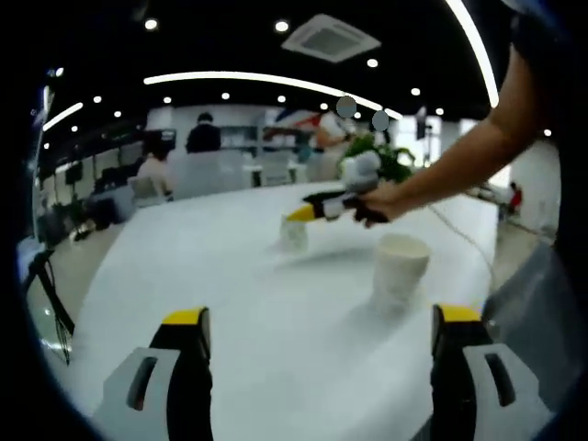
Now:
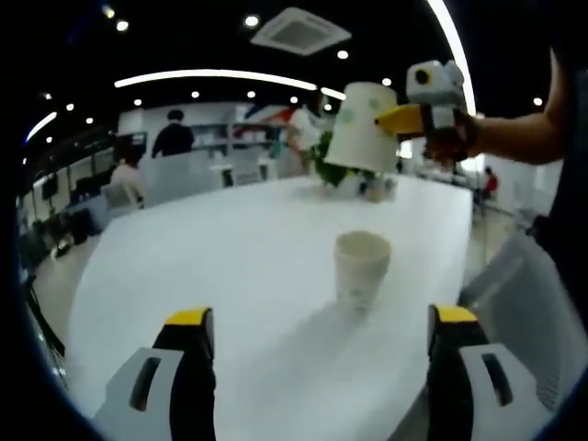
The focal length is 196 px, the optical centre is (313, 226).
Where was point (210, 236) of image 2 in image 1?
[241, 232]
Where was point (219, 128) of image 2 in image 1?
[249, 130]
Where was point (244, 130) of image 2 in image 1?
[274, 134]
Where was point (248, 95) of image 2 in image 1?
[278, 99]
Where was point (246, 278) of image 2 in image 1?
[278, 275]
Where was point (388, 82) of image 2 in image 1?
[416, 92]
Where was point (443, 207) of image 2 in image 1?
[470, 219]
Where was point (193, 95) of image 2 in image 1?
[223, 96]
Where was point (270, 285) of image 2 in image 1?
[302, 282]
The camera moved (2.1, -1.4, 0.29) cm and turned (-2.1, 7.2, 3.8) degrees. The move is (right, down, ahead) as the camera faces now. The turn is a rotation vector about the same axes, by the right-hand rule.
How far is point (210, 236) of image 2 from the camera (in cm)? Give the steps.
Same point in image 1: (241, 232)
Lens distortion: too large to triangulate
Estimated depth: about 49.1 cm
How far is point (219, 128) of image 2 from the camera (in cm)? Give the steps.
Same point in image 1: (249, 130)
Lens distortion: too large to triangulate
Estimated depth: about 423.9 cm
